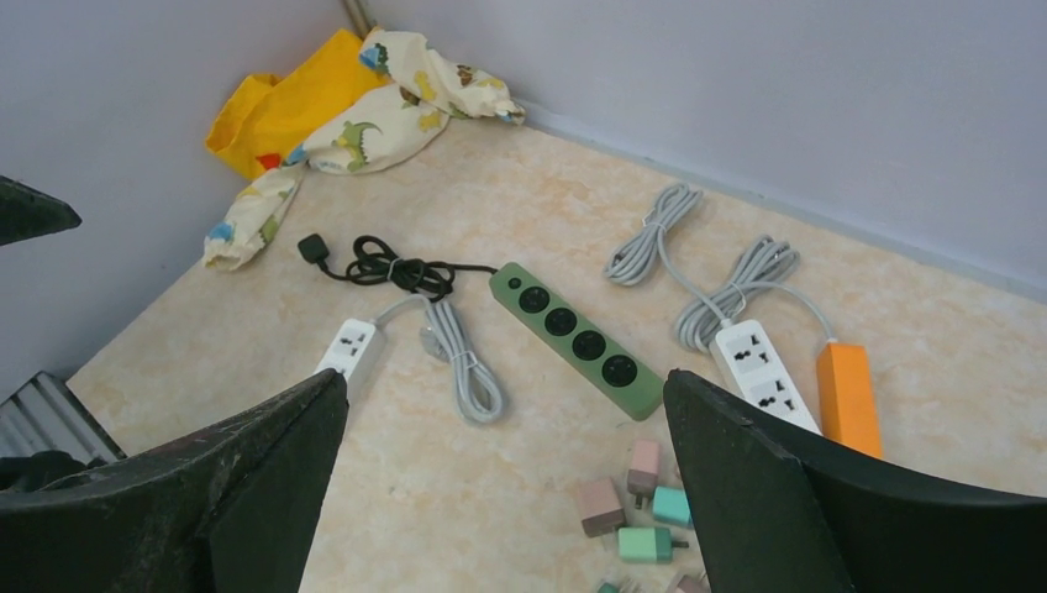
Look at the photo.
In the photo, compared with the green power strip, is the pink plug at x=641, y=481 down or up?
down
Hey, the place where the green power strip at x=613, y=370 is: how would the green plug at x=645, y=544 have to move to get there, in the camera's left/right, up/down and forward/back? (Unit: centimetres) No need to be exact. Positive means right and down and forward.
-1, -14, 11
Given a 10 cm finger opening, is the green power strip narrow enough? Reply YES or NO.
YES
